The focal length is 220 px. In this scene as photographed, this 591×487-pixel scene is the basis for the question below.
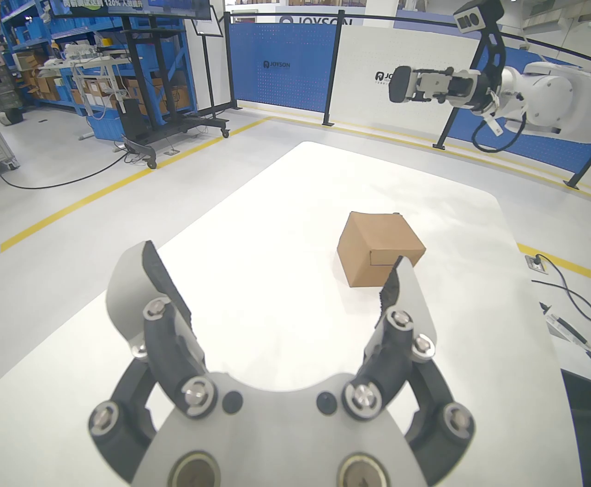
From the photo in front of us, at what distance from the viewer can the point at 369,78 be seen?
2444mm

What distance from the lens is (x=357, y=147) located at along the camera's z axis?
244.3 cm

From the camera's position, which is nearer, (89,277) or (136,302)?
(136,302)

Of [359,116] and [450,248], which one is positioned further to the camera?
[359,116]

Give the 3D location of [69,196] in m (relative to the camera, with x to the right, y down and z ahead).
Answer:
(-1.557, -0.374, 1.526)

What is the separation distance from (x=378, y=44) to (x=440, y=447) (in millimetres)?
3244

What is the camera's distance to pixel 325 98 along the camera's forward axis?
2802mm

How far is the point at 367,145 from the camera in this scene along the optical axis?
8.198 feet

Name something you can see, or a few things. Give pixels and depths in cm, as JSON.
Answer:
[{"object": "blue perforated partition", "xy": [287, 60], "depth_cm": 270.7}, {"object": "black wheeled stand", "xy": [194, 123], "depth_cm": 230.6}]

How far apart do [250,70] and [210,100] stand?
0.75 meters

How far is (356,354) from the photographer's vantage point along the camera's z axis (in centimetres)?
25.6

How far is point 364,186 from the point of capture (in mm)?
558

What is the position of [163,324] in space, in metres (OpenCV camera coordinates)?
(-0.039, 0.025, 0.072)

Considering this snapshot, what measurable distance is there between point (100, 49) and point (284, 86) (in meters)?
2.08

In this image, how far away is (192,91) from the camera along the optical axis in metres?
2.65

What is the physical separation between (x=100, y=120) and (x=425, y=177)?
9.919 ft

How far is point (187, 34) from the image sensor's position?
2.32 metres

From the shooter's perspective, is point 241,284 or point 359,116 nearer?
point 241,284
